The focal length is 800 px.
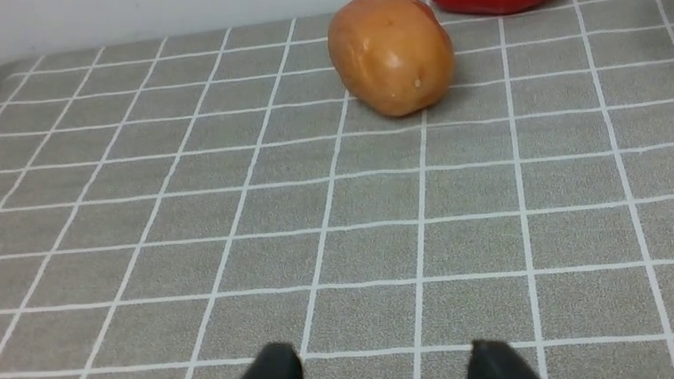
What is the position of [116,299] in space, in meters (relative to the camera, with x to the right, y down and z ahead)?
(-0.102, 0.051, 0.375)

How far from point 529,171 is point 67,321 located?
0.742 ft

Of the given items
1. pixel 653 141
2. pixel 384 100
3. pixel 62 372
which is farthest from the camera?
pixel 384 100

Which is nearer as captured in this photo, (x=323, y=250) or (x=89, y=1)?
(x=323, y=250)

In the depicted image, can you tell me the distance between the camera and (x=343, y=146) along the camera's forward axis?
1.421ft

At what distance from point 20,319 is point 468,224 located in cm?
21.1

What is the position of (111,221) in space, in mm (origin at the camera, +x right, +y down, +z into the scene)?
(-116, 17, 420)

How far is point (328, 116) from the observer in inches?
18.07

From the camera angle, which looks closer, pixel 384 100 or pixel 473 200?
pixel 473 200

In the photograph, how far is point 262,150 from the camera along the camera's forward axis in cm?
44.3

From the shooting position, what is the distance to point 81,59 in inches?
22.62

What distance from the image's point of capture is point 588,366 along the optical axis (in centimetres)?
29.4

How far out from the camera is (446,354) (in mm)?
311

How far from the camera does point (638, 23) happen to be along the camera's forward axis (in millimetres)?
467

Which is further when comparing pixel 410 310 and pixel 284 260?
pixel 284 260

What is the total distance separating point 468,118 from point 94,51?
292 millimetres

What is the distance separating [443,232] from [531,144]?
0.242ft

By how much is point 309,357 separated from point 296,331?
0.053ft

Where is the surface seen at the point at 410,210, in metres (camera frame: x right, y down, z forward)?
(0.035, 0.010, 0.381)

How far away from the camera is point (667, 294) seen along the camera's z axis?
0.311 m

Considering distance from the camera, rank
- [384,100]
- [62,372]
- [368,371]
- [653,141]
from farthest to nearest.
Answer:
1. [384,100]
2. [653,141]
3. [62,372]
4. [368,371]

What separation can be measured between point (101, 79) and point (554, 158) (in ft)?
1.023

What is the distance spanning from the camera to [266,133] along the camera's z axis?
0.457 metres
